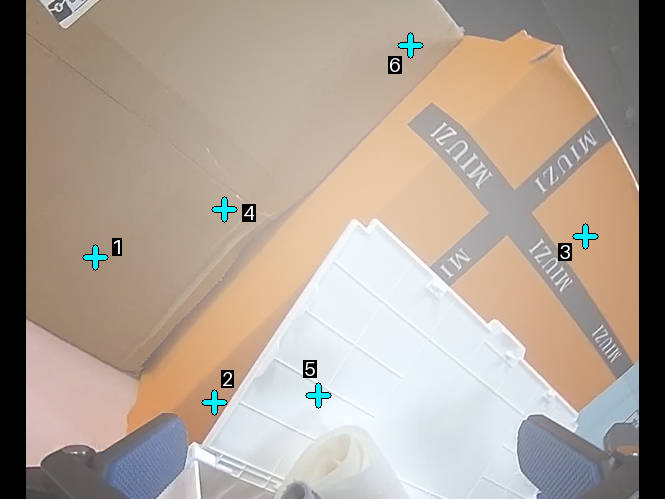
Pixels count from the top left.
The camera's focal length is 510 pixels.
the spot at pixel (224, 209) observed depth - 0.262 m
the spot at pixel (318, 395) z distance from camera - 0.186 m
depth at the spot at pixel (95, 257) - 0.259 m
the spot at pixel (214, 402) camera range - 0.236 m
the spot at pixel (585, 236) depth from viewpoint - 0.227 m
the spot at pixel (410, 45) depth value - 0.245 m
